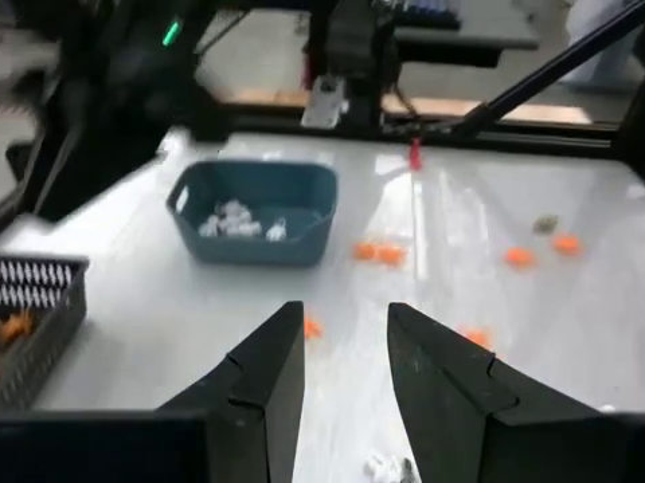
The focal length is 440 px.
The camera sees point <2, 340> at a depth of 330 mm.
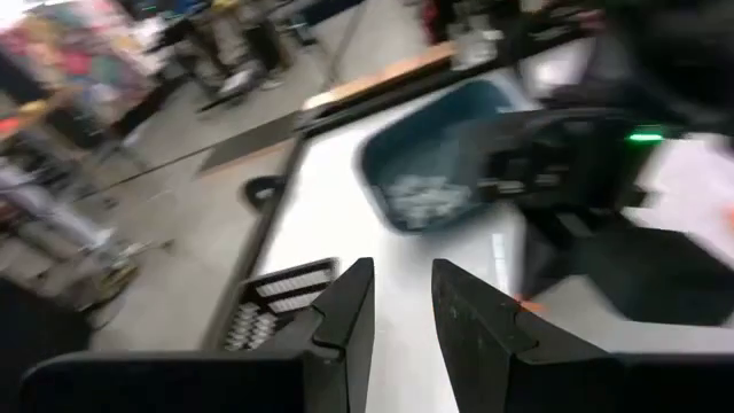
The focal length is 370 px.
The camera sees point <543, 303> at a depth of 273 mm.
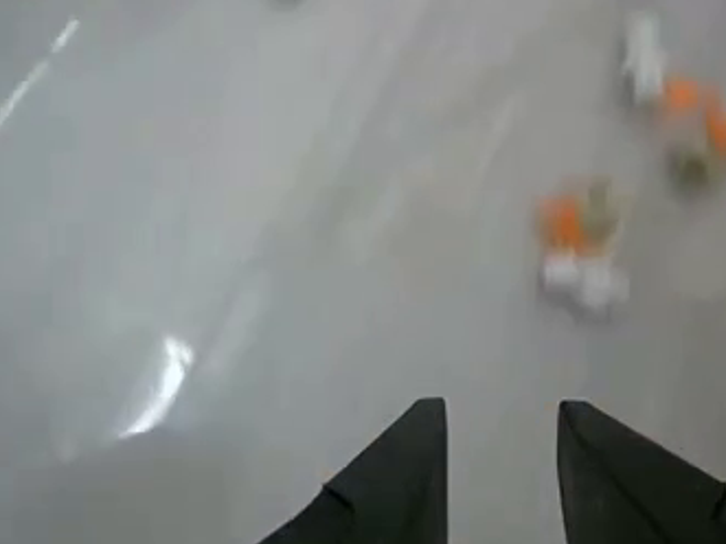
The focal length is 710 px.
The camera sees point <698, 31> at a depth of 314 mm.
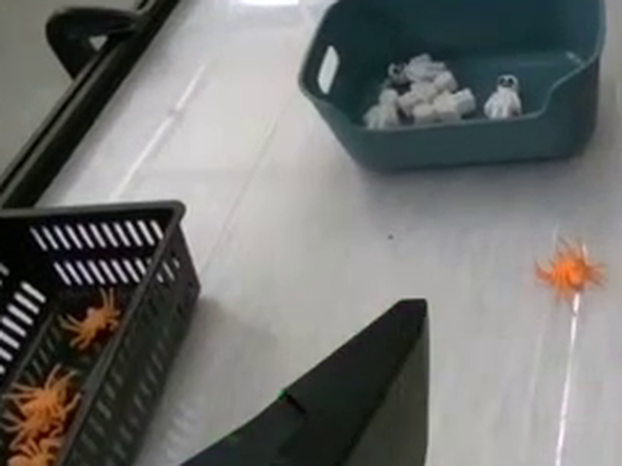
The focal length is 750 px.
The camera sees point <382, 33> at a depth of 431 mm.
